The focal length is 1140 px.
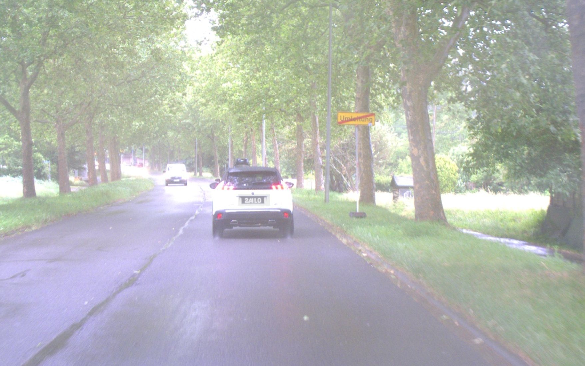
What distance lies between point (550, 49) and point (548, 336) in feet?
53.2

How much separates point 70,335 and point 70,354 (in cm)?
126

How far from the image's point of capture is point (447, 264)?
15423 mm

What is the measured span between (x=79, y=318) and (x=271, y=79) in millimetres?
57431

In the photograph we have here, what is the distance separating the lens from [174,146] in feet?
78.2

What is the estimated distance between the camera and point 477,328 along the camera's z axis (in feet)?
35.5

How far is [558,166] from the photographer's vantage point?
1292 inches

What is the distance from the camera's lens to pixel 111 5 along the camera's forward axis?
1670 inches

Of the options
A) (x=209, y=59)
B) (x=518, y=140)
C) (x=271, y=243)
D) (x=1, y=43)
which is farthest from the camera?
(x=209, y=59)

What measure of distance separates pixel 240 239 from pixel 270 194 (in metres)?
1.24

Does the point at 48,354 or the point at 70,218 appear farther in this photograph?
the point at 70,218

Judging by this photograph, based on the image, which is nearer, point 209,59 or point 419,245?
point 419,245

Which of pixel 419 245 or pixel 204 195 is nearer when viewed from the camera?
pixel 419 245

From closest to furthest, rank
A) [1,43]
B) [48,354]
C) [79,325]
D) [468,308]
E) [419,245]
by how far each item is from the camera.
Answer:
[48,354]
[79,325]
[468,308]
[419,245]
[1,43]

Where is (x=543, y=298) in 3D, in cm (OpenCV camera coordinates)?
(262, 120, 1196)

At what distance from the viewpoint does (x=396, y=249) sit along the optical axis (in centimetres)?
1830

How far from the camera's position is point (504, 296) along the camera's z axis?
479 inches

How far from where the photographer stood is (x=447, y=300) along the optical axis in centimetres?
1285

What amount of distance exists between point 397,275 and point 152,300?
4.39 meters

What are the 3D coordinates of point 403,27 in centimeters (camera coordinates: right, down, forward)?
(290, -404, 2995)

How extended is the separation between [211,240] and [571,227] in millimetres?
20261

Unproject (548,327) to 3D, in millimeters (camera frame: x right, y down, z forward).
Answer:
(2187, 1226, 9792)

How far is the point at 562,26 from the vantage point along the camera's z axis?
985 inches
